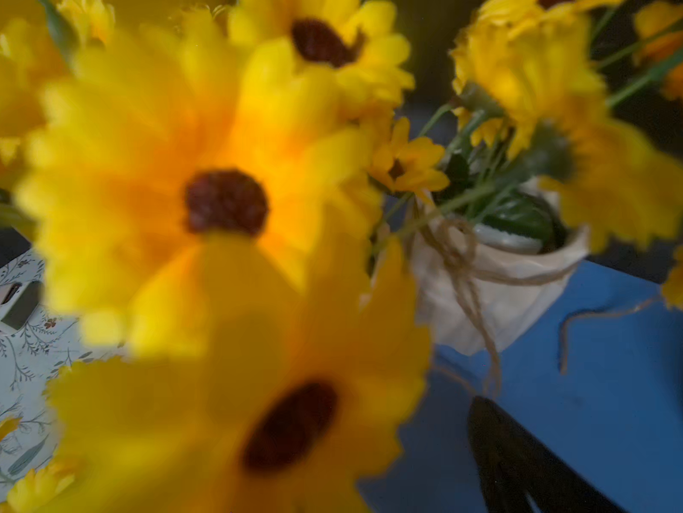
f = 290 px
**Question:** Work out whether the spot at 598,437 or the spot at 211,88 is the more distant one.
**Answer:** The spot at 598,437

**Question:** Which has more distance from the camera: the spot at 550,287 or the spot at 255,78?
**Answer:** The spot at 550,287

**Question:** Can you tell how far the spot at 179,454 is from the camera?
**Answer:** 4.8 centimetres

**Question:** Determine whether the spot at 604,279 or the spot at 29,390 is closer to the camera.
**Answer:** The spot at 604,279

